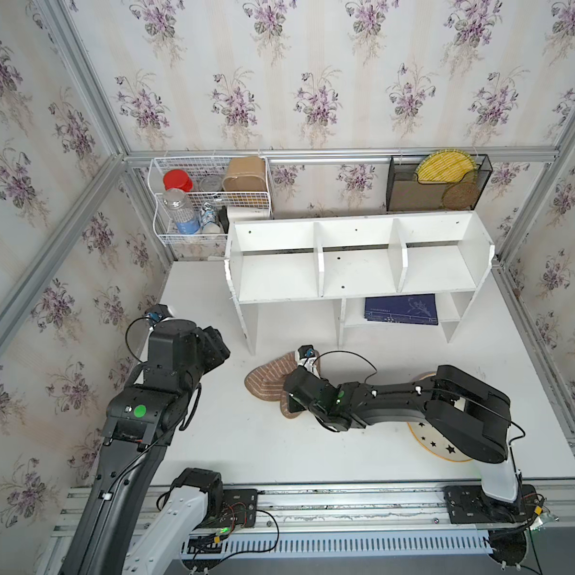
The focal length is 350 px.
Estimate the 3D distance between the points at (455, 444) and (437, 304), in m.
0.490
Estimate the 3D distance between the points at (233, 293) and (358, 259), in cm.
31.9
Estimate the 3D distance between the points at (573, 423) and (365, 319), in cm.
59.3
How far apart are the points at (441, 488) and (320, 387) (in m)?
0.383
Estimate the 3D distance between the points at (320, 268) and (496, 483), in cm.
50.4
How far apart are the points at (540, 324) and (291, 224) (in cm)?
84.9
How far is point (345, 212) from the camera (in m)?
1.133
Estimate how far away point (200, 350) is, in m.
0.609
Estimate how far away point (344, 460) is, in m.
0.817
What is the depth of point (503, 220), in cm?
117.6
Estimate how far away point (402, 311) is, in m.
0.905
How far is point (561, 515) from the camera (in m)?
0.743
